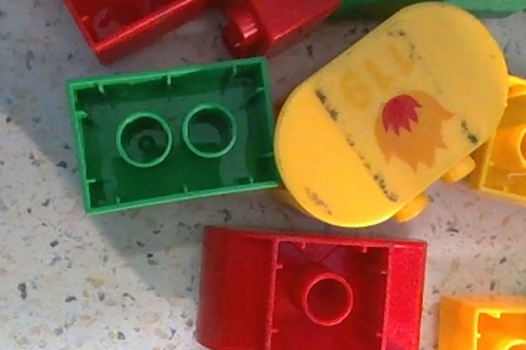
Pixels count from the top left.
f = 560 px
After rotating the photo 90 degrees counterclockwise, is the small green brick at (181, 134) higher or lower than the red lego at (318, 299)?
lower

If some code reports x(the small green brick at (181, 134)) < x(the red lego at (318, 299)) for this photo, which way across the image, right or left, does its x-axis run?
right

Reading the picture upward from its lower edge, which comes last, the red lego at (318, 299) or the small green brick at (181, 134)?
the small green brick

